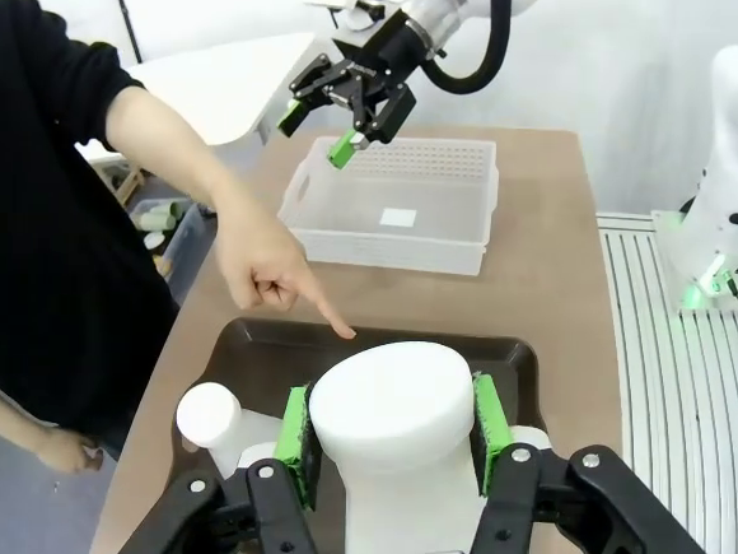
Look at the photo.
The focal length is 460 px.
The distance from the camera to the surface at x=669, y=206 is 165.8 centimetres.
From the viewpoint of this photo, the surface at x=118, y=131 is 48.0 centimetres away.
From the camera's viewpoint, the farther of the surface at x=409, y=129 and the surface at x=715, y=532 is the surface at x=409, y=129.
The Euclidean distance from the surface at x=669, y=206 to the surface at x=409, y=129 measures 145.6 centimetres.
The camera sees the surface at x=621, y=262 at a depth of 77.4 centimetres.
